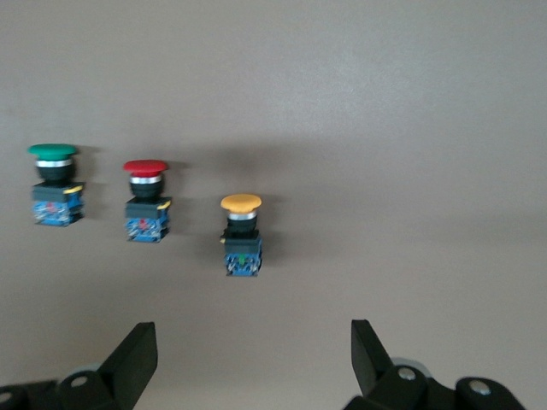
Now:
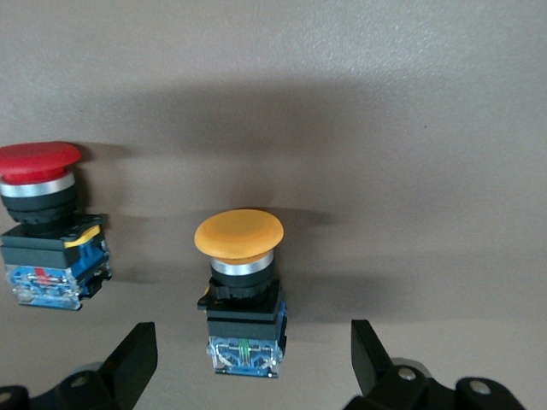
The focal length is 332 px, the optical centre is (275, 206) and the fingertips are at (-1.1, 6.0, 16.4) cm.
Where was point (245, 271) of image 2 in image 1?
[244, 218]
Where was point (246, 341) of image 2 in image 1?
[243, 255]
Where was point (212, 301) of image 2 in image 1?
[227, 234]
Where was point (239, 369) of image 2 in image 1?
[238, 272]
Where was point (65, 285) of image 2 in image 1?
[153, 229]
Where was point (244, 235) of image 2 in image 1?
[244, 201]
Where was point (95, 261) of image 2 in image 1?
[164, 220]
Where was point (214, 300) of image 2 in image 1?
[228, 233]
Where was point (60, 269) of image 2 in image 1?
[153, 220]
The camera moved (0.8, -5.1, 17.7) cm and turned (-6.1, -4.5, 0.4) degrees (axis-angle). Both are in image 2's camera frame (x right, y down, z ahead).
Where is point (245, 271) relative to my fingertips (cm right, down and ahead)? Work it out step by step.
In image 1: (244, 218)
Lens distortion: small
Corrected for the turn = (244, 218) rotated by (6.1, 4.5, -0.4) degrees = (270, 183)
Disparity in y = 183 - 271 = -88 px
Pixels from centre = 183 - 206 = -23 px
Depth = (focal length * move down - pixels from centre * move ahead) / disparity = (332 * (-5.1) - (-23) * 17.7) / (-88) = (-1693.2 - (-407.1)) / (-88) = -1286.1 / (-88) = 14.6 cm
Right of the camera = (x - centre x) * depth / focal length = (245 - 275) * 14.6 / 332 = -1.3 cm
Down from the camera = (y - centre y) * depth / focal length = (271 - 206) * 14.6 / 332 = 2.9 cm
Offset = (right, down, depth) - fingertips = (-1.3, 2.9, 14.6) - (-1.1, 6.0, 16.4) = (-0.2, -3.1, -1.8) cm
Would the fingertips close on that exact spot? no
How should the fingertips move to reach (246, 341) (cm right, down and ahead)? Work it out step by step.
In image 1: (243, 255)
Lens distortion: small
Corrected for the turn = (243, 255) rotated by (6.1, 4.5, -0.4) degrees = (270, 219)
Disparity in y = 219 - 341 = -122 px
Pixels from centre = 219 - 206 = 13 px
Depth = (focal length * move down - pixels from centre * move ahead) / disparity = (332 * (-5.1) - 13 * 17.7) / (-122) = (-1693.2 - 230.1) / (-122) = -1923.3 / (-122) = 15.8 cm
Right of the camera = (x - centre x) * depth / focal length = (246 - 275) * 15.8 / 332 = -1.4 cm
Down from the camera = (y - centre y) * depth / focal length = (341 - 206) * 15.8 / 332 = 6.4 cm
Offset = (right, down, depth) - fingertips = (-1.4, 6.4, 15.8) - (-1.1, 6.0, 16.4) = (-0.3, 0.4, -0.6) cm
Would the fingertips close on that exact spot? yes
